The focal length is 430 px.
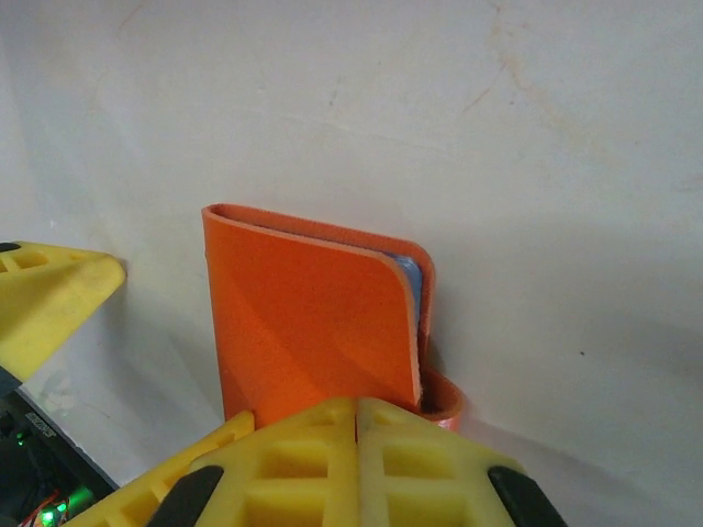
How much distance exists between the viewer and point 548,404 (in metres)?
0.089

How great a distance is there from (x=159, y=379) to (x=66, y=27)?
0.488 ft

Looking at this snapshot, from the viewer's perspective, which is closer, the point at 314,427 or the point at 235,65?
the point at 314,427

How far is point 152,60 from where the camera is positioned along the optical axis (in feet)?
0.456

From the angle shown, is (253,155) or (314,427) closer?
(314,427)

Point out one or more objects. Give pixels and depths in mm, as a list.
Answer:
- wallet (309, 318): 108 mm
- card (409, 276): 94 mm

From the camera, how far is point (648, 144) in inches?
2.67

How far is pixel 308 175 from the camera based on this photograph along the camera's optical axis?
0.112 metres

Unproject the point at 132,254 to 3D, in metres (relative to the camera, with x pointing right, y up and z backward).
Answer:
(-0.091, 0.004, -0.180)

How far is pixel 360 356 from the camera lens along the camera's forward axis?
0.101 meters

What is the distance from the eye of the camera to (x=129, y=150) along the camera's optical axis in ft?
0.528

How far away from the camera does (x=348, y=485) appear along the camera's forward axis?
0.059 meters

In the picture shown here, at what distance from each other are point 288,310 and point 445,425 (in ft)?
0.155

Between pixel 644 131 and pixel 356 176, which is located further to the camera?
pixel 356 176

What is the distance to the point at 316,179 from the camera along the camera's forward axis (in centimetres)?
11.0

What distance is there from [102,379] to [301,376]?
18.0 centimetres

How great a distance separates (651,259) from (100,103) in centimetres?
18.4

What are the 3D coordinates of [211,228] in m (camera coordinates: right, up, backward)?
(-0.040, 0.010, -0.124)
